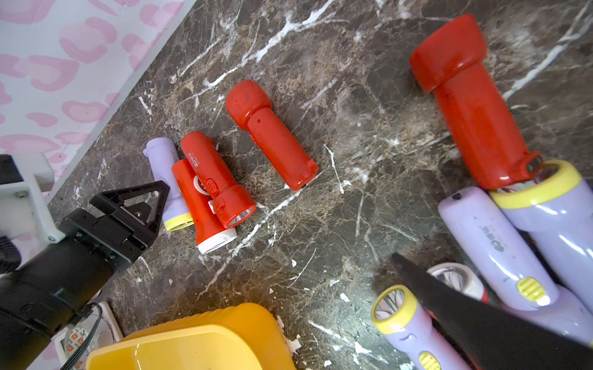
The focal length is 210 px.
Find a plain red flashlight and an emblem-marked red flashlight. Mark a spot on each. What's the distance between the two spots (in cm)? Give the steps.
Plain red flashlight: at (248, 103), depth ≈ 22.8 cm
Emblem-marked red flashlight: at (233, 204), depth ≈ 23.9 cm
Difference in the image plane ≈ 10.7 cm
Depth difference = 23.9 - 22.8 = 1.1 cm
Straight-line distance = √(difference in the image plane² + depth difference²) = √(10.7² + 1.1²) = 10.8 cm
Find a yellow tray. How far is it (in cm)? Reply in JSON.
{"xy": [194, 351], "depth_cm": 30.4}
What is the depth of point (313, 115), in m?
0.237
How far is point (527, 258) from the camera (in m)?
0.150
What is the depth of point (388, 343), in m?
0.207
